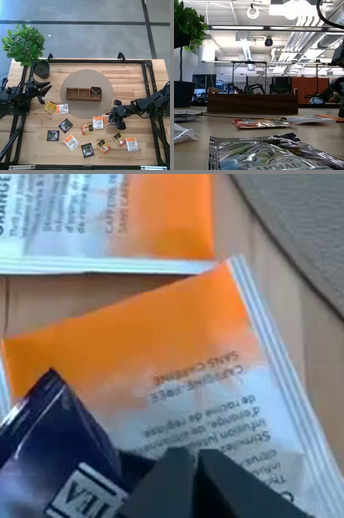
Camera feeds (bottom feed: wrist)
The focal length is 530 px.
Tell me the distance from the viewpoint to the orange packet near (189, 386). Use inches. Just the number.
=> 4.2
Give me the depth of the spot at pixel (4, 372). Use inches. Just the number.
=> 4.5
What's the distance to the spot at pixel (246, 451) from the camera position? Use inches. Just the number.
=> 4.2
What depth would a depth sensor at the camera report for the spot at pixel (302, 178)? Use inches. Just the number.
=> 5.1
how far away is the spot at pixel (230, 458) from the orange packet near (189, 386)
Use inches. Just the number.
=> 0.7
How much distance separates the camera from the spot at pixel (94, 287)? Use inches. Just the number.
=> 4.8
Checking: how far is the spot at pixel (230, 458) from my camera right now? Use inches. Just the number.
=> 3.9
